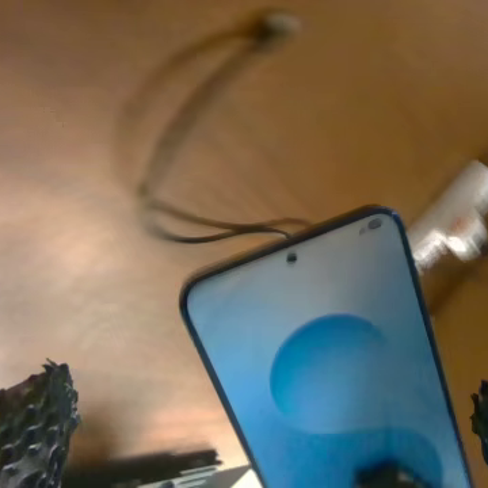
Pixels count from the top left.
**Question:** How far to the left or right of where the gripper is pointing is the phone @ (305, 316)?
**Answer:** 0.008 m to the right.

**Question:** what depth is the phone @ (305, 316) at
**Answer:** It's about 0.143 m away.

